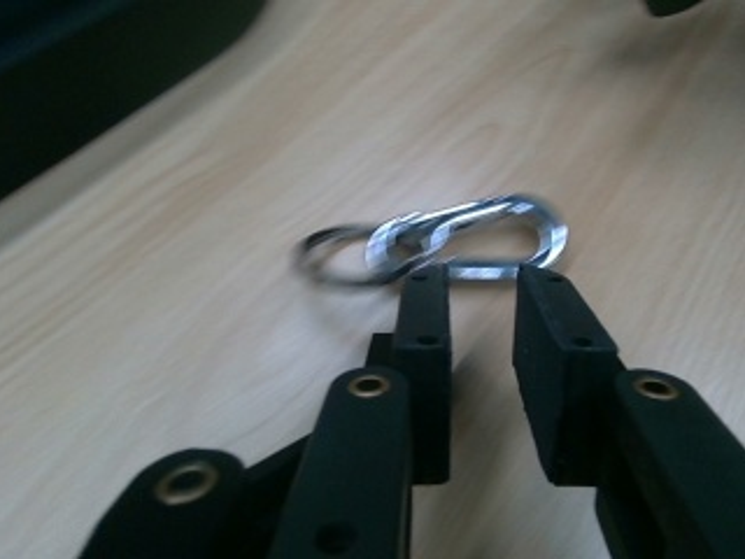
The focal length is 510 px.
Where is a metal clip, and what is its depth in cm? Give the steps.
Position in the image: (413, 234)
Edge pixels: (305, 271), (567, 227)
Size in the image = √((567 − 305)² + (271 − 227)²) = 266 px
Real size ≈ 7.0 cm
Depth = focal length × real size ÷ size in the image = 510 × 7.0 ÷ 266 = 13.4 cm
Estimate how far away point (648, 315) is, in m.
0.125
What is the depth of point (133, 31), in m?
0.145
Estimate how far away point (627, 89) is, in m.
0.169
